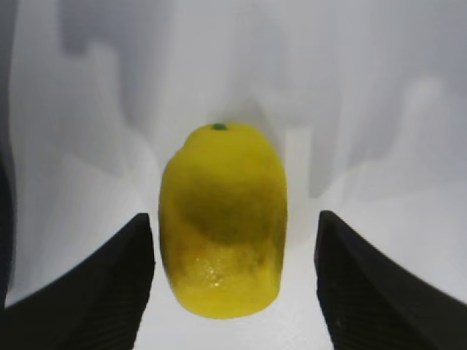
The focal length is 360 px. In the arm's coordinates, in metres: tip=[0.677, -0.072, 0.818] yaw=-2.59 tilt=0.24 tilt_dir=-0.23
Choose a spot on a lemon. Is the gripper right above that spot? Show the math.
Lemon: at (222, 222)
Spot straight below the gripper: (231, 236)
Error right in the image ≈ -0.002 m
Error up in the image ≈ 0.008 m
Image right, in the arm's axes = (cos(yaw), sin(yaw)) = (cos(-2.59), sin(-2.59)) = (-0.852, -0.524)
Image up, in the arm's axes = (-sin(yaw), cos(yaw)) = (0.524, -0.852)
Move = error right × image right + error up × image up = -0.002 × (-0.852, -0.524) + 0.008 × (0.524, -0.852) = (0.006, -0.006) m
New position = tip + move = (0.677, -0.072) + (0.006, -0.006) = (0.683, -0.078) m
Length of the move = √(0.006² + (-0.006)²) = 0.008 m
Lined up (within 0.02 m)? 0.008 < 0.02, so yes
